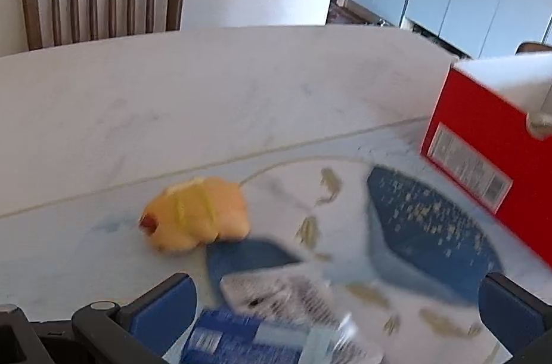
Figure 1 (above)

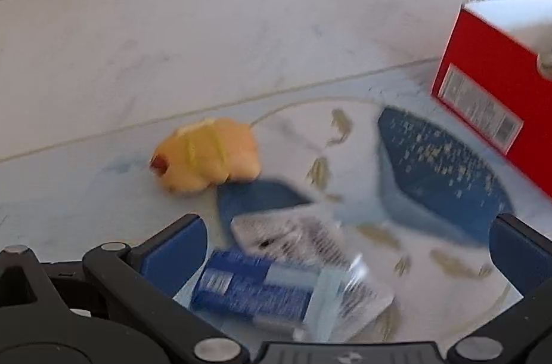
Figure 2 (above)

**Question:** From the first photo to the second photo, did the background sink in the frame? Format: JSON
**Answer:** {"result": "no"}

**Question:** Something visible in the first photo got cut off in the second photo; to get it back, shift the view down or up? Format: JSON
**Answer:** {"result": "up"}

